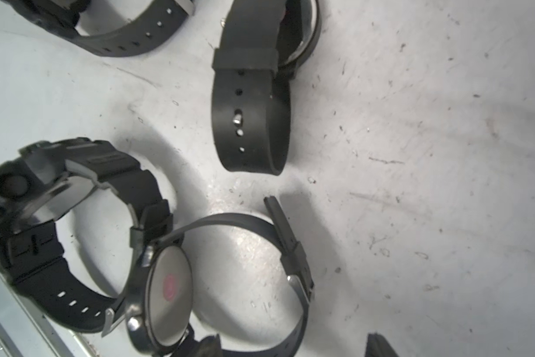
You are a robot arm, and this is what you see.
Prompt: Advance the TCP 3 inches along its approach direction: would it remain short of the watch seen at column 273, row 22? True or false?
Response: False

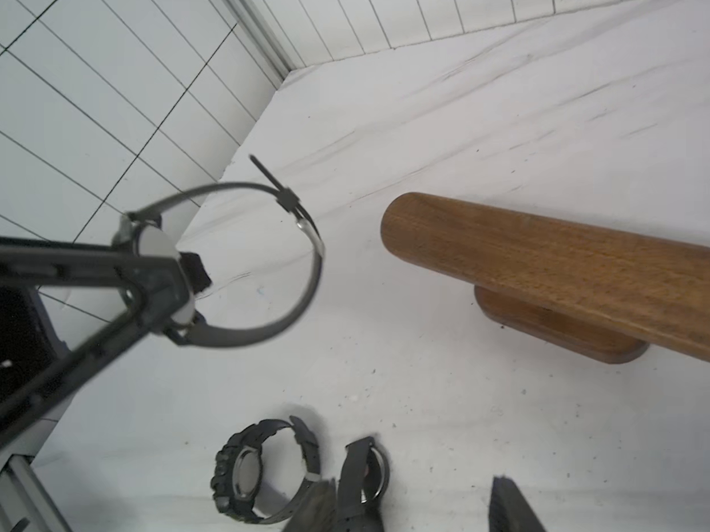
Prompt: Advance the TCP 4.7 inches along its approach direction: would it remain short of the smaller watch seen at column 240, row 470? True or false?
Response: True

